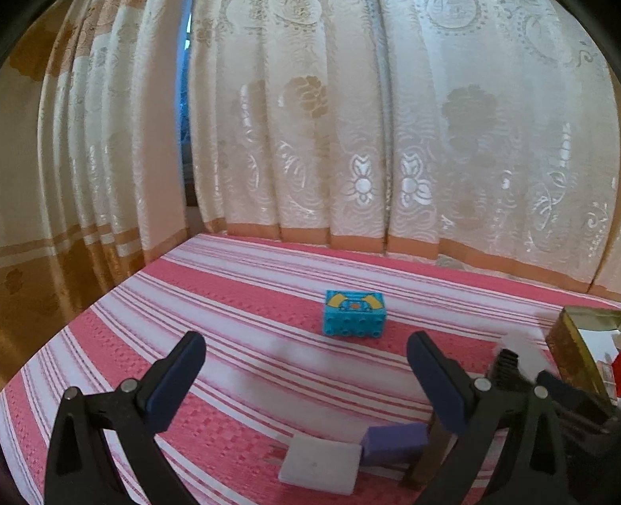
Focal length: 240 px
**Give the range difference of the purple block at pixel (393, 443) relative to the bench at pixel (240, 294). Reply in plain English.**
That's about -0.202 m.

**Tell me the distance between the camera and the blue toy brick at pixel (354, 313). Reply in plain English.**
The camera is 0.230 m from the blue toy brick at pixel (354, 313).

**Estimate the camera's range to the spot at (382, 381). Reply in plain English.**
It's about 0.187 m away.

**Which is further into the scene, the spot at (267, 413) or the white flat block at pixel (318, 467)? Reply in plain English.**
The farther one is the spot at (267, 413).

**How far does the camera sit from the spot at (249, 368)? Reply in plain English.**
Roughly 0.201 m from the viewpoint.

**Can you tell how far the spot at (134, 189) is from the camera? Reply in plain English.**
Roughly 0.335 m.

